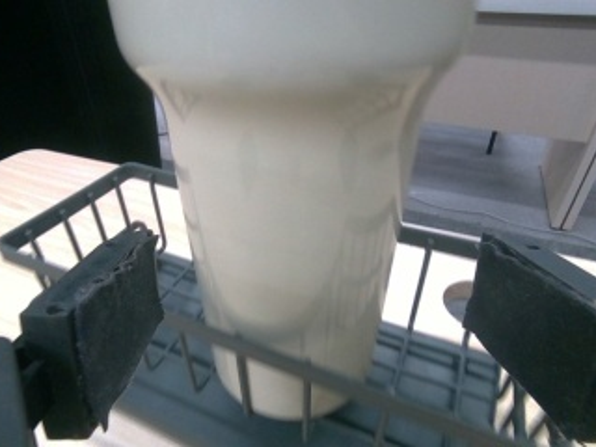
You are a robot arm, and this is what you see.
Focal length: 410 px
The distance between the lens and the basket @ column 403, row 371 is 8.4in.
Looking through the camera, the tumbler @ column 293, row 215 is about 4.4in away.
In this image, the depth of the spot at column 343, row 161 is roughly 4.1in.
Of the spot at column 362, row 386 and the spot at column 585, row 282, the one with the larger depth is the spot at column 362, row 386.
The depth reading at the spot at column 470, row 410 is 7.7in.
